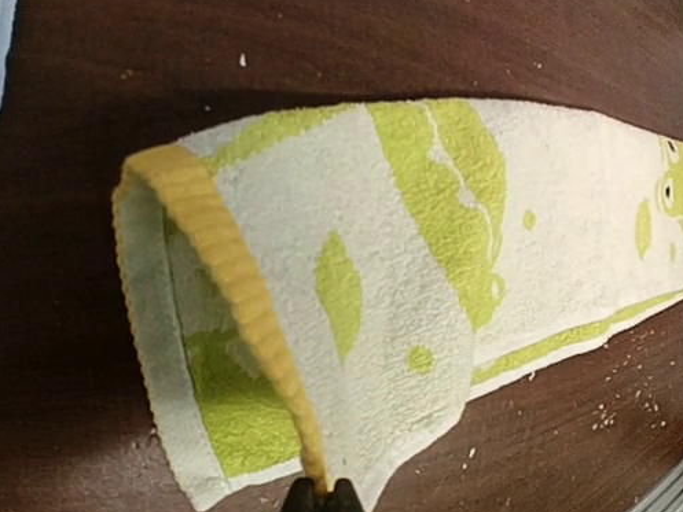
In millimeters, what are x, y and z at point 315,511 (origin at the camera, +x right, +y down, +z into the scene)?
(-4, 48, 78)

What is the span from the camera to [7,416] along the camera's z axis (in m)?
0.110

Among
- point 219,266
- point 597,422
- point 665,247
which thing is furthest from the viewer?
point 665,247

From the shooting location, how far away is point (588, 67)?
0.243 metres

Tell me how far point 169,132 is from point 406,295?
96mm

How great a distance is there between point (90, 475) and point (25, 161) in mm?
101

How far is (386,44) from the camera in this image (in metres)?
0.172

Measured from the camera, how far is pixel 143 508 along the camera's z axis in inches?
5.11

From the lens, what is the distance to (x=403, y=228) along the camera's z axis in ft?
0.525

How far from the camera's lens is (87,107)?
0.399 ft

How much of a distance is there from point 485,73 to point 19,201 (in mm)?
196

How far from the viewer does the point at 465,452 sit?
7.71 inches

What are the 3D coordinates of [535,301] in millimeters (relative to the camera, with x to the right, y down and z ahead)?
(91, 21, 203)

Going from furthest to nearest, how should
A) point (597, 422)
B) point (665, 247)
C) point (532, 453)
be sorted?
1. point (665, 247)
2. point (597, 422)
3. point (532, 453)

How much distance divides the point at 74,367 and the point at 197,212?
67 mm

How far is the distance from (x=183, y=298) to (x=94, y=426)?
5.1 cm

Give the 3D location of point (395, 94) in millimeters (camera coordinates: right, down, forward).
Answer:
(21, -63, 173)

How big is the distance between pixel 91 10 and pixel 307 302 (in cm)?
11.9

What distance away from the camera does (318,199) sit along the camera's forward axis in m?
0.144

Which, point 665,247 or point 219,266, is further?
point 665,247

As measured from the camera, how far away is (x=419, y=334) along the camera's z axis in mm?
161

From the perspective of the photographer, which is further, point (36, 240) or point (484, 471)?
point (484, 471)

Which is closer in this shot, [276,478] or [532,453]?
[276,478]
